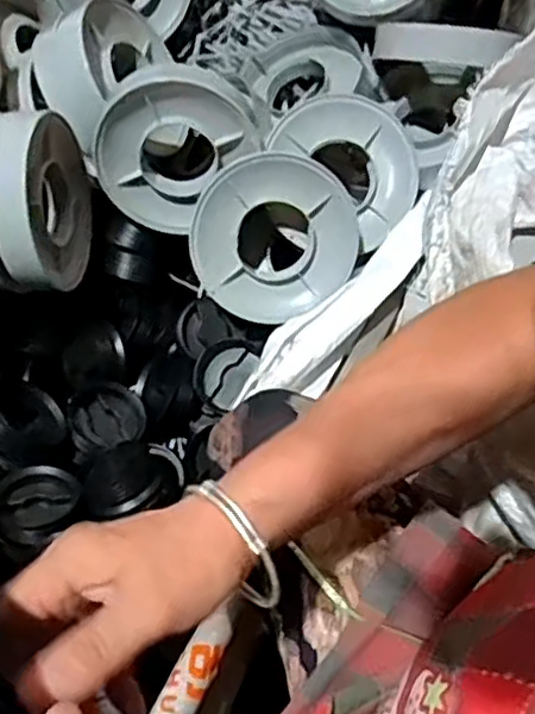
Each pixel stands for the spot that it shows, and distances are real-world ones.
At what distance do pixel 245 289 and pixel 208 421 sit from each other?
0.460 ft

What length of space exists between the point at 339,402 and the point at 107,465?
397mm

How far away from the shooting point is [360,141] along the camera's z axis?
0.796 meters

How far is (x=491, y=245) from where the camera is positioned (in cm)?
64.4

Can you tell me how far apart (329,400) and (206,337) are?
0.441 metres

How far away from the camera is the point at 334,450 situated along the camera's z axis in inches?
13.21

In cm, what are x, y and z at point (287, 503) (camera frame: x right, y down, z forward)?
(0.9, 6.5, 32.0)

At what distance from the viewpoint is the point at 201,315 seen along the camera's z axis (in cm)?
78.7

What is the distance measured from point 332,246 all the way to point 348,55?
311 mm

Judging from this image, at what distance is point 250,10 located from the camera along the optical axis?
3.273ft

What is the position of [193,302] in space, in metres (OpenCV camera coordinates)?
(-0.077, -0.052, 0.787)

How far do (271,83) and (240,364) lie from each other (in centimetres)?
38.5

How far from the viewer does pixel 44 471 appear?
69.4 centimetres

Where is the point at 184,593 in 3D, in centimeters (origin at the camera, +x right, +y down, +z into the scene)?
(-3.2, 9.3, 28.4)

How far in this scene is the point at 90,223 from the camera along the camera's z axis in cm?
76.7

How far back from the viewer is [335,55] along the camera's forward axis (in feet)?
3.066

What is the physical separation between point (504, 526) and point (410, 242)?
291 millimetres

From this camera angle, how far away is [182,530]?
304 millimetres
